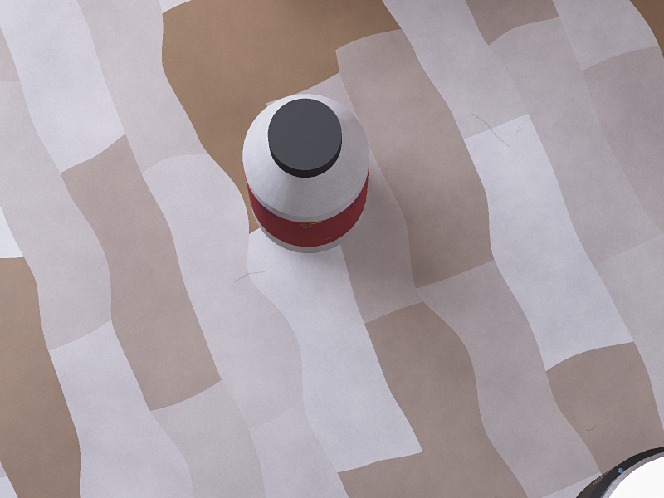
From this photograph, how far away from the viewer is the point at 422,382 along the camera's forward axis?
877 millimetres

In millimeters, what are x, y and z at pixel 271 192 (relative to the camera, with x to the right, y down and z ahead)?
(-25, -24, 808)

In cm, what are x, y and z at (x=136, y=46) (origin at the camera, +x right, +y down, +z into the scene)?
(-9.1, -9.5, 90.9)

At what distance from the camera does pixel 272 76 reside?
2.971ft

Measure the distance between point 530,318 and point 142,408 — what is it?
18.0 cm

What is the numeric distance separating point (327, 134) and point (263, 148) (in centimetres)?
3.3

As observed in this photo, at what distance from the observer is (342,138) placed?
80.1 cm

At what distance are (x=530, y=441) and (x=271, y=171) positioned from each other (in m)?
0.179

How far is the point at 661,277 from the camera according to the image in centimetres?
88.6

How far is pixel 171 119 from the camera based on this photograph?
2.958ft

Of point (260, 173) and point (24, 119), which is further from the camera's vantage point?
point (24, 119)

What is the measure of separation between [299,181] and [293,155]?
0.018 m

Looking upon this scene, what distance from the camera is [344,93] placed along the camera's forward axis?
2.965 ft

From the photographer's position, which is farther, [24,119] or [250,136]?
[24,119]

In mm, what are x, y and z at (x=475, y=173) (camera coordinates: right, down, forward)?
(66, -35, 896)

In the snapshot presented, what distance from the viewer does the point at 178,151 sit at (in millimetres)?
898

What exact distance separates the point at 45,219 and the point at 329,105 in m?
0.159

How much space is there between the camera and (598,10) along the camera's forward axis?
2.991 ft

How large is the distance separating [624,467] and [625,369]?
100 mm

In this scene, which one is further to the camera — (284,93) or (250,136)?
(284,93)

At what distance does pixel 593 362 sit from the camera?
0.878 metres
